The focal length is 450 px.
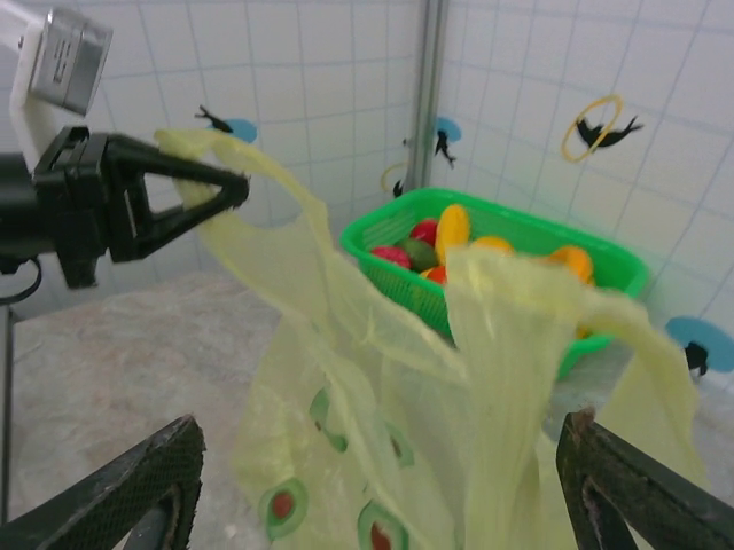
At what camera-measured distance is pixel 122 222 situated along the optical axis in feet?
0.768

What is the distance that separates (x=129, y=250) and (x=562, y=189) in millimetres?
619

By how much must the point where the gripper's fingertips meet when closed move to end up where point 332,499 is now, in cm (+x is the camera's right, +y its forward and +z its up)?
(-3.7, 30.4, -16.5)

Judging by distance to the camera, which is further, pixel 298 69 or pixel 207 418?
pixel 298 69

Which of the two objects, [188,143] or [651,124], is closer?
[188,143]

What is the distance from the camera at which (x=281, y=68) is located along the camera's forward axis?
2.265ft

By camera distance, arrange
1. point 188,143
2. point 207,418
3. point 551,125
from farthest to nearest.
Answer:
point 551,125
point 207,418
point 188,143

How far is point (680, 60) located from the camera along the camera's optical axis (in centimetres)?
50.3

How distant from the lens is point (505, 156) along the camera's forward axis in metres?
0.754

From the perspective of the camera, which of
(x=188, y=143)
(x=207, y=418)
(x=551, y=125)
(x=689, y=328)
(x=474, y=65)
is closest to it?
(x=188, y=143)

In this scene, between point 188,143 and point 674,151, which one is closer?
point 188,143

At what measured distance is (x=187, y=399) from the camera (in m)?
0.509

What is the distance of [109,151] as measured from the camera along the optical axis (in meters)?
0.222

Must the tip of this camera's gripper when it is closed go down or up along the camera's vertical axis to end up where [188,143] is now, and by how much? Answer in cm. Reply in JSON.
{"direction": "up", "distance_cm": 11.3}

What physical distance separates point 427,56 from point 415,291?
466 mm

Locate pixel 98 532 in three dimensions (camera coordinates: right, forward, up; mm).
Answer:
(-38, 61, -36)

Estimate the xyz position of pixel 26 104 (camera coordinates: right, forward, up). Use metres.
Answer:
(-0.157, 0.202, 0.078)

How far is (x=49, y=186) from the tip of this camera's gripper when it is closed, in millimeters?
199

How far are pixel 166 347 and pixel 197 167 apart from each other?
389 mm

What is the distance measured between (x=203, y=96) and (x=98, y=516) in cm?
68.8

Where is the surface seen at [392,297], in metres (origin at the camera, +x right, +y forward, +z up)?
(0.030, 0.628, -0.030)

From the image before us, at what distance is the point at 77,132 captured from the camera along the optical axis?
9.09 inches

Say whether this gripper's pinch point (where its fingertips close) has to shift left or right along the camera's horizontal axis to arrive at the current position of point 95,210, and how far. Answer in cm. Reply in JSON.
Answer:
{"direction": "left", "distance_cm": 13.7}

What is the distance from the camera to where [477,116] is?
2.561 ft

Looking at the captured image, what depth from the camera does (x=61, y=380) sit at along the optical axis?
0.524 metres

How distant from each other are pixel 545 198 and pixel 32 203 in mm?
667

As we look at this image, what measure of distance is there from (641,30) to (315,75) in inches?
18.04
